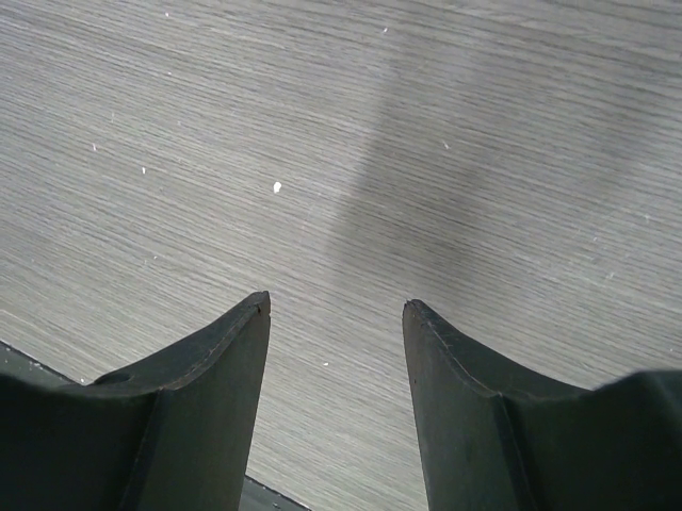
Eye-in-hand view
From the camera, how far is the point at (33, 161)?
~9.8 in.
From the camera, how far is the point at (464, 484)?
~3.0 in.
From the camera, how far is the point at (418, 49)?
~6.5 in.
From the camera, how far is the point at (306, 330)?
~8.7 in.
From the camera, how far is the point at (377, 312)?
~8.1 in.
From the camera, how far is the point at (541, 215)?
~6.7 in.
